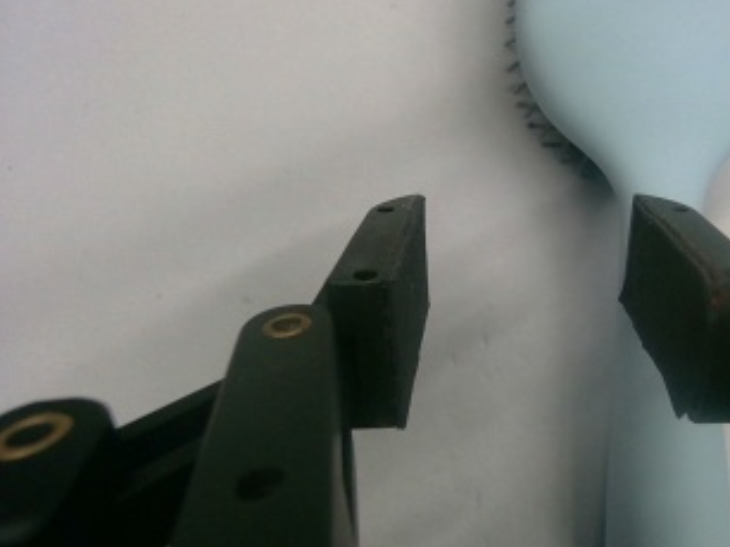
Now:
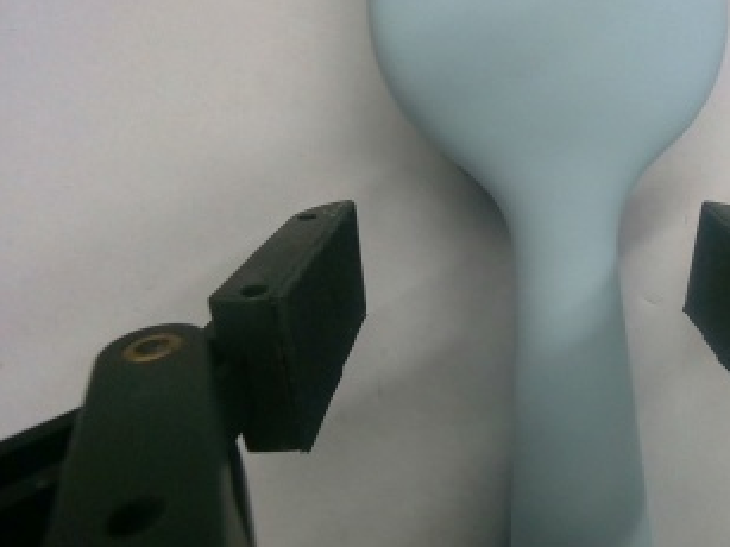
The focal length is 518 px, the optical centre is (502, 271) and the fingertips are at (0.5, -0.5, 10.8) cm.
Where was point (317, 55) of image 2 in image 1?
[438, 57]
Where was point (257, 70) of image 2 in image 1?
[388, 65]
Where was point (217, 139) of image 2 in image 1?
[352, 119]
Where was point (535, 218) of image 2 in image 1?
[641, 191]
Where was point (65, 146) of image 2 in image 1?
[222, 115]
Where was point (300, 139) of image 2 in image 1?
[423, 124]
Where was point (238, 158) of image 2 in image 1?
[370, 136]
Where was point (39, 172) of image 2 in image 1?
[199, 135]
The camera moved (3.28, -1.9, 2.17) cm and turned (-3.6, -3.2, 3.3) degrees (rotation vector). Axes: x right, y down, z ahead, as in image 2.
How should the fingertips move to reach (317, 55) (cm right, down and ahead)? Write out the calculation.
Match in image 1: (438, 57)
Lens distortion: small
With the camera's turn undone = (438, 57) rotated by (3.6, 3.2, -3.3) degrees = (452, 23)
Parallax in x = 452 − 317 = 135 px
Pixels from centre = 452 − 502 = -50 px
Depth = (focal length × move right − pixels from centre × move ahead) ÷ parallax = (518 × 3.28 − (-50) × 2.17) ÷ 135 = (1699.04 − (-108.5)) ÷ 135 = 1807.54 ÷ 135 = 13.4 cm
Right of the camera = (x − centre x) × depth ÷ focal length = (317 − 502) × 13.4 ÷ 518 = -4.8 cm
Down from the camera = (y − centre y) × depth ÷ focal length = (55 − 271) × 13.4 ÷ 518 = -5.6 cm
Offset = (right, down, depth) − fingertips = (-4.8, -5.6, 13.4) − (0.5, -0.5, 10.8) = (-5.3, -5.1, 2.6) cm
Between the fingers? no
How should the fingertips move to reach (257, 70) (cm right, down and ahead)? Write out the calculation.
Match in image 1: (388, 65)
Lens distortion: small
With the camera's turn undone = (388, 65) rotated by (3.6, 3.2, -3.3) degrees = (403, 35)
Parallax in x = 403 − 257 = 146 px
Pixels from centre = 403 − 502 = -99 px
Depth = (focal length × move right − pixels from centre × move ahead) ÷ parallax = (518 × 3.28 − (-99) × 2.17) ÷ 146 = (1699.04 − (-214.83)) ÷ 146 = 1913.87 ÷ 146 = 13.1 cm
Right of the camera = (x − centre x) × depth ÷ focal length = (257 − 502) × 13.1 ÷ 518 = -6.2 cm
Down from the camera = (y − centre y) × depth ÷ focal length = (70 − 271) × 13.1 ÷ 518 = -5.1 cm
Offset = (right, down, depth) − fingertips = (-6.2, -5.1, 13.1) − (0.5, -0.5, 10.8) = (-6.7, -4.6, 2.3) cm
Between the fingers? no
